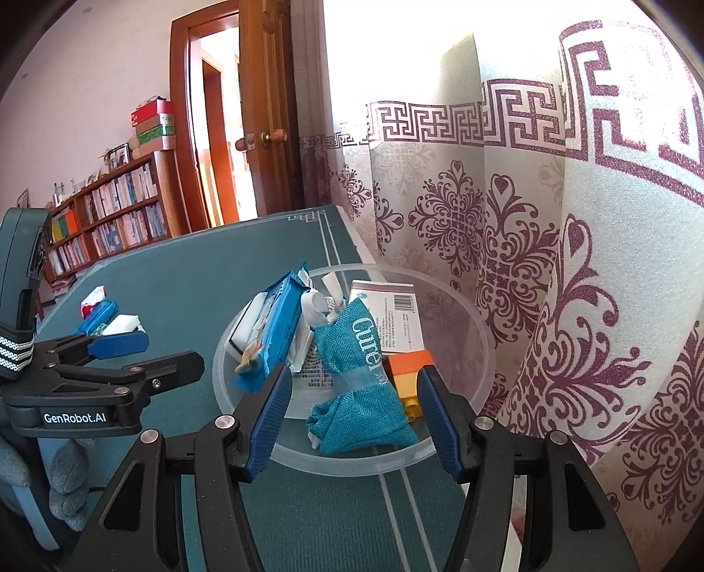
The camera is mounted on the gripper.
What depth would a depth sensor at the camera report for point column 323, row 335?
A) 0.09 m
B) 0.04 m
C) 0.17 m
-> C
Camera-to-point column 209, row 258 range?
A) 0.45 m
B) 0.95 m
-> A
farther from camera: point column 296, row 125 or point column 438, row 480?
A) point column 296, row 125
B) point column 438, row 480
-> A
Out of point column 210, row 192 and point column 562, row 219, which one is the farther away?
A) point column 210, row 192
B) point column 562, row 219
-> A
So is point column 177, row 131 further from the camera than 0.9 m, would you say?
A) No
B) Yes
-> B
